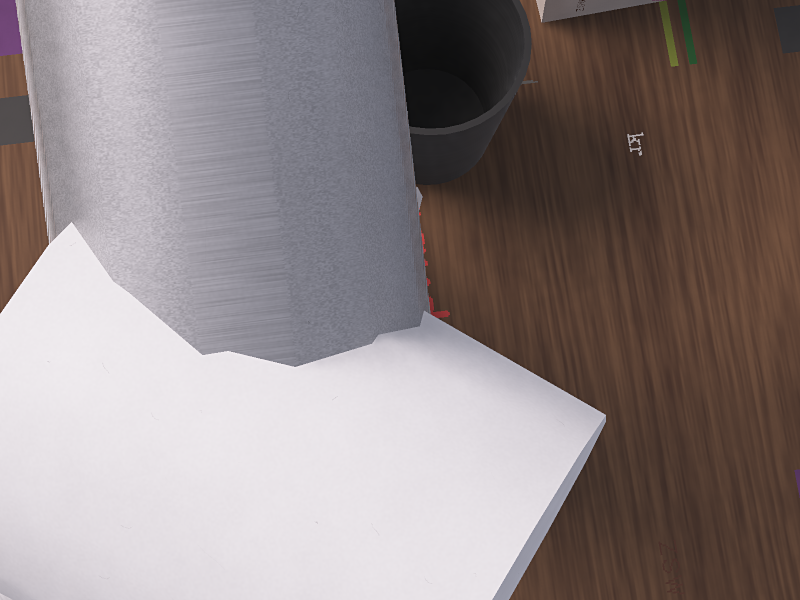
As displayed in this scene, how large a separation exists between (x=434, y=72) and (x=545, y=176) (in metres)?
0.073

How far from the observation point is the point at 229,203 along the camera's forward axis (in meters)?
0.347

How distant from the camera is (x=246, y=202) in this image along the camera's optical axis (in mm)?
347

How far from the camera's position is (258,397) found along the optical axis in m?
0.347

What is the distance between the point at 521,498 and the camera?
344 mm

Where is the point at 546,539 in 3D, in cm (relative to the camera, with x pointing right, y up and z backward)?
(6.5, -10.6, -85.0)

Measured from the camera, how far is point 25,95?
91.4cm

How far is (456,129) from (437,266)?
9.7 centimetres

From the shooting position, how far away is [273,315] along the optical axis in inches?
13.76

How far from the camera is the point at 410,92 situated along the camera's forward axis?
0.910m

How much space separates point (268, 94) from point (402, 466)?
0.234 ft

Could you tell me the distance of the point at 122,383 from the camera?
1.140 ft

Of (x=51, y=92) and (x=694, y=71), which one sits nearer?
(x=51, y=92)

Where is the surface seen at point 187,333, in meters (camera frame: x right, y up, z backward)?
(-0.039, -0.006, -0.350)

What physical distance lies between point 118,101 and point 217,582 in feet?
0.291

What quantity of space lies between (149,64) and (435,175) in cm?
54.2

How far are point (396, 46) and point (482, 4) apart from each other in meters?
0.482

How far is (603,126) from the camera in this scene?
91.0cm

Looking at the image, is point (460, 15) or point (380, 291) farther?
point (460, 15)

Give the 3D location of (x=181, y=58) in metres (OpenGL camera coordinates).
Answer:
(-0.039, 0.043, -0.343)

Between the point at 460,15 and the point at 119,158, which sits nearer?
the point at 119,158
